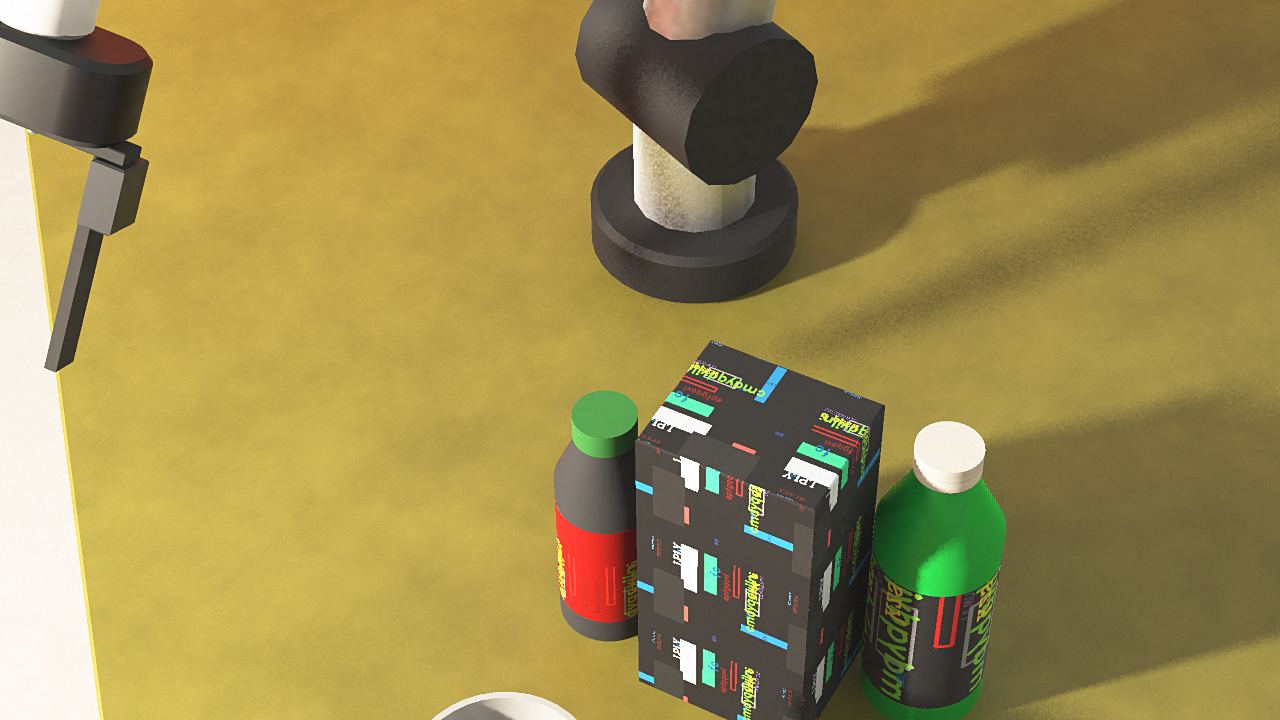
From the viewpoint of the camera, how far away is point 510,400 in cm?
122.4

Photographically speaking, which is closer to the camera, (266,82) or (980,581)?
(980,581)

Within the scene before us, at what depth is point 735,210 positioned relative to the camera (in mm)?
1266

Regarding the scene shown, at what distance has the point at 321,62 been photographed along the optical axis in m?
1.434

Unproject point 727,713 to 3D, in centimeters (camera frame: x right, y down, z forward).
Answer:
(4.1, 16.5, 107.1)

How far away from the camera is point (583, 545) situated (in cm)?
106.2

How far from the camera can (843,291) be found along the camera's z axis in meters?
1.282

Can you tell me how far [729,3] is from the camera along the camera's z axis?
1.167 meters

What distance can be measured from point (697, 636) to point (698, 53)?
31.3 cm

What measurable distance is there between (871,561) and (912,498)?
5.2cm

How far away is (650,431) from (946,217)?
40.6cm

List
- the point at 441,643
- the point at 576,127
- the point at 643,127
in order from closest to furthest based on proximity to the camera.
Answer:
the point at 441,643 → the point at 643,127 → the point at 576,127

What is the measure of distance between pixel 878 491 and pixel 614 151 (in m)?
0.306

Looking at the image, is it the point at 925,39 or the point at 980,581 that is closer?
the point at 980,581

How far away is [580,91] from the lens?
141.1 cm

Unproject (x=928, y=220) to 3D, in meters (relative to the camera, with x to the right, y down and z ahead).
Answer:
(0.167, -0.081, 1.323)

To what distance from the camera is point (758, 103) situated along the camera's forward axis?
1.199 m

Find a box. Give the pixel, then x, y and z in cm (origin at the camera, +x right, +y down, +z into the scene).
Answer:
[754,537], at (4.9, 7.6, 97.4)
